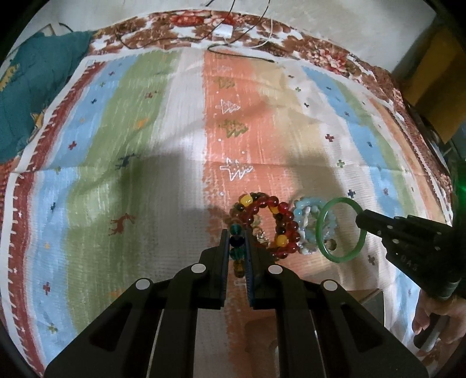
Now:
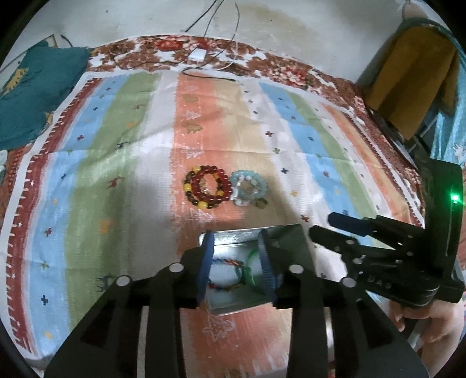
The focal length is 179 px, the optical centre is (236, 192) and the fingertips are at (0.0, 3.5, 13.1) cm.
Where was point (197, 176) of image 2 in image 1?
[248, 213]
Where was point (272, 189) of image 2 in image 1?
[341, 223]
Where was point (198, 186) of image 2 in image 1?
[250, 230]
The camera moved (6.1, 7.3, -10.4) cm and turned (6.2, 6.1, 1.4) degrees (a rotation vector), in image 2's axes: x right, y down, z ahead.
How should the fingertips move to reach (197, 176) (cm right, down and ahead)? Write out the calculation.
In image 1: (248, 213)
Lens distortion: small
With the camera's turn undone = (248, 213) rotated by (-6.2, -6.1, -1.4) degrees = (230, 233)
Parallax in y = 233 - 176 = 57 px
Pixels from centre = 233 - 192 = 41 px
Depth = (focal length * move down - pixels from centre * move ahead) / parallax = (179 * 7.3 - 41 * (-10.4)) / 57 = (1306.7 - (-426.4)) / 57 = 1733.1 / 57 = 30.4 cm
Right of the camera = (x - centre x) * depth / focal length = (197 - 236) * 30.4 / 179 = -6.6 cm
Down from the camera = (y - centre y) * depth / focal length = (176 - 192) * 30.4 / 179 = -2.7 cm
From the fingertips = (right, down, depth) - fingertips = (-6.6, -2.7, 30.4) - (0.0, 3.5, 13.1) = (-6.6, -6.2, 17.3) cm
Between the fingers? no
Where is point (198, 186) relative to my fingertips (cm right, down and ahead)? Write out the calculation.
In image 1: (250, 230)
Lens distortion: small
With the camera's turn undone = (250, 230) rotated by (-6.2, -6.1, -1.4) degrees = (232, 251)
Parallax in y = 251 - 186 = 65 px
Pixels from centre = 251 - 192 = 59 px
Depth = (focal length * move down - pixels from centre * move ahead) / parallax = (179 * 7.3 - 59 * (-10.4)) / 65 = (1306.7 - (-613.6)) / 65 = 1920.3 / 65 = 29.5 cm
Right of the camera ~ -6.4 cm
Down from the camera ~ -0.9 cm
From the fingertips = (right, down, depth) - fingertips = (-6.4, -0.9, 29.5) - (0.0, 3.5, 13.1) = (-6.4, -4.4, 16.4) cm
Between the fingers? no
